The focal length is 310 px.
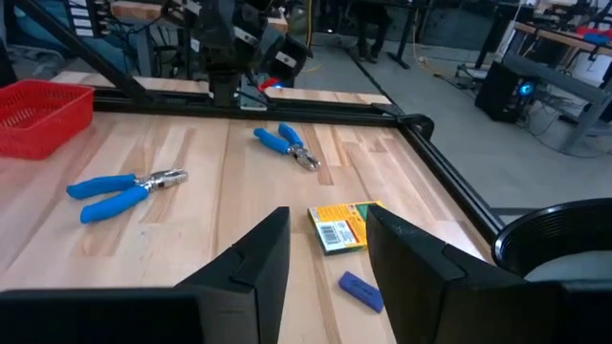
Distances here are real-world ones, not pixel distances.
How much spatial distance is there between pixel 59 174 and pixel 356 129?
503 millimetres

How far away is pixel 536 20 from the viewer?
130.92 inches

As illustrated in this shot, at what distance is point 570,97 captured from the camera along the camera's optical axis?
122.35 inches

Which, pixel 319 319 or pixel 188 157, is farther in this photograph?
pixel 188 157

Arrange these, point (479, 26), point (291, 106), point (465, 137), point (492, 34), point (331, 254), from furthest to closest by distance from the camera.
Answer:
point (479, 26)
point (492, 34)
point (465, 137)
point (291, 106)
point (331, 254)

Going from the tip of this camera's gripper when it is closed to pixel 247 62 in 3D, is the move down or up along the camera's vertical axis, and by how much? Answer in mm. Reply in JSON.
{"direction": "up", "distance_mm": 165}

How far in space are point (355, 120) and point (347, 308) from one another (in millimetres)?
427

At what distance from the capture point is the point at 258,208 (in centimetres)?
41.3

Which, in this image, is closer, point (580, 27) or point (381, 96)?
point (381, 96)

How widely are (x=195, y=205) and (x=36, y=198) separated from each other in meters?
0.19

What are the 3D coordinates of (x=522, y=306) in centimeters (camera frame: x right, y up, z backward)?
(3.1, -1.9, -4.3)

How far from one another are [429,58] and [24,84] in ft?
16.50

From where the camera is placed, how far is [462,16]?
439.5 cm

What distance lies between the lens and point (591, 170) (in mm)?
2574

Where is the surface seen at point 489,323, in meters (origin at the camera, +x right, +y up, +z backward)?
(0.030, -0.025, -0.050)

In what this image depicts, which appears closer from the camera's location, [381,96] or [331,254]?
[331,254]

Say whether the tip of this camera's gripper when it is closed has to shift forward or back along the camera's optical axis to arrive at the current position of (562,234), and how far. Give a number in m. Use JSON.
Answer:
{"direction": "forward", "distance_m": 0.120}

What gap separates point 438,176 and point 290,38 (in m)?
0.33

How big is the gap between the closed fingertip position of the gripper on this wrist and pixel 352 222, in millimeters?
300

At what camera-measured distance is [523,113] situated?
325.0 cm

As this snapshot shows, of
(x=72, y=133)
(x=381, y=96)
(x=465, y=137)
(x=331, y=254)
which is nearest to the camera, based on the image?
(x=331, y=254)

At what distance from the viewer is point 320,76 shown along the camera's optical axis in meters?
3.63

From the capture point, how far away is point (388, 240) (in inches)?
3.53

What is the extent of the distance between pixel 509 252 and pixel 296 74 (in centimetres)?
34.4

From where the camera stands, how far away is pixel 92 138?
49.4 centimetres

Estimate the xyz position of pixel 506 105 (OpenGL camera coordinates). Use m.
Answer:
(2.042, 0.647, -3.122)

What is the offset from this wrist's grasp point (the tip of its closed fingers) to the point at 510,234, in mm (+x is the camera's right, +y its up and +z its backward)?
(138, -29, -114)
